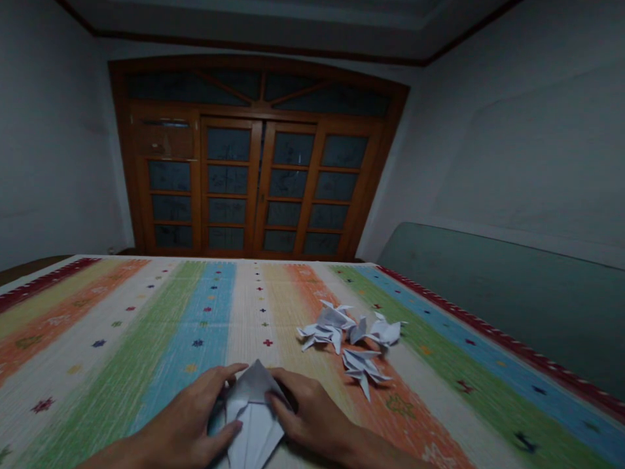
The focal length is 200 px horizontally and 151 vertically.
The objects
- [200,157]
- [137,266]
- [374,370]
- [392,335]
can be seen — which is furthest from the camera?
[200,157]

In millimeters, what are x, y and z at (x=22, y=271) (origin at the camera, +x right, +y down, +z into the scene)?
(-1010, 179, 474)

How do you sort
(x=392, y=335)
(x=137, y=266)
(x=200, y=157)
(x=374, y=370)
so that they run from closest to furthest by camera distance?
(x=374, y=370) < (x=392, y=335) < (x=137, y=266) < (x=200, y=157)

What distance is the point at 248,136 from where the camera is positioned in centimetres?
182.7

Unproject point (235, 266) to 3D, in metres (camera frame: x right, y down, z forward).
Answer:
(-0.314, 0.176, 0.788)

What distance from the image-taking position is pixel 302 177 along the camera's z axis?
221.3cm

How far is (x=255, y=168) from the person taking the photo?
1.966 meters

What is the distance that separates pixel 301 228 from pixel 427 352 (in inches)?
78.86

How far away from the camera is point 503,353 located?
60.3 centimetres

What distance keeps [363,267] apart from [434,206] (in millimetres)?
1239

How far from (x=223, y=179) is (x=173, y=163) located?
1.696 ft

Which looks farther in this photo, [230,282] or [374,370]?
[230,282]

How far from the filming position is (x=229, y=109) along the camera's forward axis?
5.334 feet

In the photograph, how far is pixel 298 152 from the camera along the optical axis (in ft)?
6.906

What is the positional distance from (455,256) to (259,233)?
1687 millimetres

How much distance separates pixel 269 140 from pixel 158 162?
1.106m

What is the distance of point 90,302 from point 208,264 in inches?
15.66

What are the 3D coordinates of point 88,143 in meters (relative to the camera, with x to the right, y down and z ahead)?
(-1.969, -1.088, 1.359)

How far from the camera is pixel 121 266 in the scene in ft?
2.021

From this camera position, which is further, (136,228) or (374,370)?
(136,228)

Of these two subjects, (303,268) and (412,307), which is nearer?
(412,307)

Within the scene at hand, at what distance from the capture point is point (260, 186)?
206.8 centimetres

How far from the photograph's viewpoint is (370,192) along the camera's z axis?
246.9 cm
